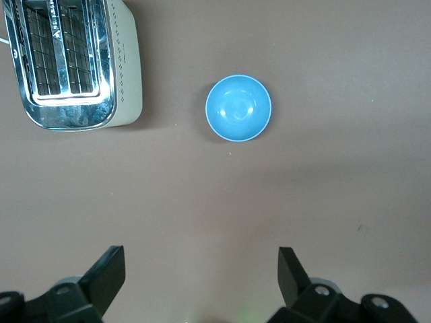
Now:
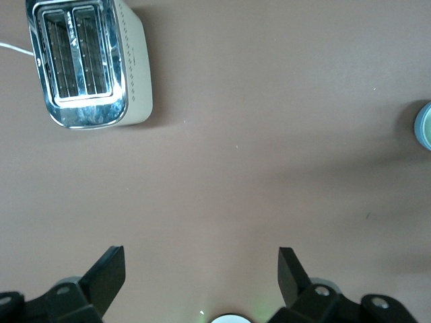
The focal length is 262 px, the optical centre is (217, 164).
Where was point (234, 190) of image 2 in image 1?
[226, 199]
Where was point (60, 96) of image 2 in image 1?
[40, 93]
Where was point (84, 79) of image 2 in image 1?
[67, 75]
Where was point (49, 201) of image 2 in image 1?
[24, 205]
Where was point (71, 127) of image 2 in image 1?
[51, 128]
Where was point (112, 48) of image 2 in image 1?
[100, 41]
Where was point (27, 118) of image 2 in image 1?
[1, 113]
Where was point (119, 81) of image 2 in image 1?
[107, 80]
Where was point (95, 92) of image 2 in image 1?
[79, 91]
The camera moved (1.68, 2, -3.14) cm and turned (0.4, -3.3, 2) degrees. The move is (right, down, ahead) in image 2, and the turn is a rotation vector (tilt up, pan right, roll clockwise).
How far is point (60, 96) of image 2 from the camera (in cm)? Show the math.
Match in image 1: (40, 93)
Lens distortion: small
Corrected for the turn = (40, 93) rotated by (-0.4, 3.3, -2) degrees = (59, 103)
Parallax in y = 103 - 96 = 7 px, too small to triangulate
Depth by eye ~ 46.7 cm
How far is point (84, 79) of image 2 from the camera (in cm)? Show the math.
Match in image 1: (67, 75)
Lens distortion: small
Corrected for the turn = (67, 75) rotated by (-0.4, 3.3, -2) degrees = (84, 85)
Parallax in y = 85 - 79 = 6 px, too small to triangulate
Depth by eye ~ 46.7 cm
